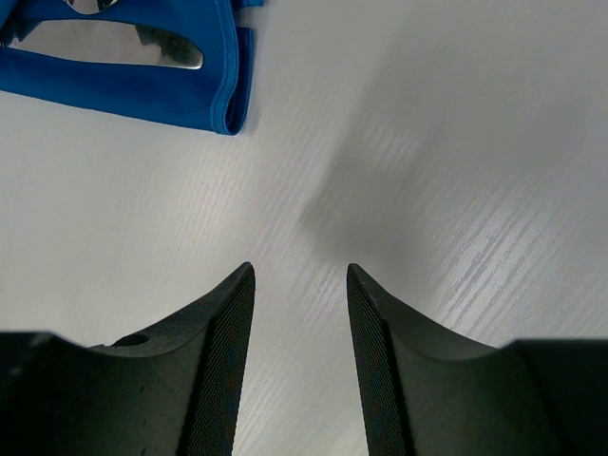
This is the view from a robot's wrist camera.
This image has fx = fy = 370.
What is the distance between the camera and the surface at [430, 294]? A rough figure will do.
18 cm.

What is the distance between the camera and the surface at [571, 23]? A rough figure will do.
14 cm.

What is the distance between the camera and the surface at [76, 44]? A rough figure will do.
20 cm.

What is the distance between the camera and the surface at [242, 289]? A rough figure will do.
12 cm.

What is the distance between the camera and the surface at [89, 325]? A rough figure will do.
25 cm.

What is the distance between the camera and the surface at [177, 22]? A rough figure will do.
18 cm.

